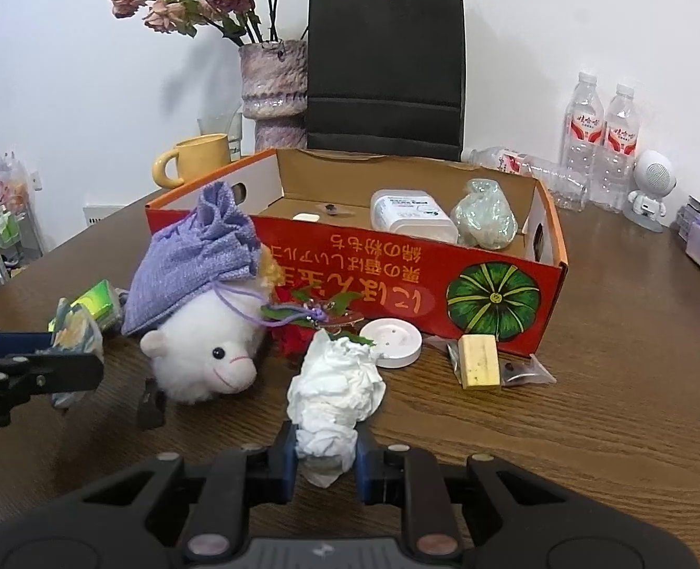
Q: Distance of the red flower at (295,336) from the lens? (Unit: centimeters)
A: 21.3 cm.
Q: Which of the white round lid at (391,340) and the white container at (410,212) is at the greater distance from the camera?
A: The white container.
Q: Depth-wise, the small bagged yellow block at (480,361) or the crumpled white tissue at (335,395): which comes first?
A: The crumpled white tissue.
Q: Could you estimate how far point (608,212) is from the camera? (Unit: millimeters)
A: 555 mm.
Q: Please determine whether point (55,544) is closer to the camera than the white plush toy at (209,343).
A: Yes.
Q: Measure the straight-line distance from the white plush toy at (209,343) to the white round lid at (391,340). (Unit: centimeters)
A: 11.3 cm.
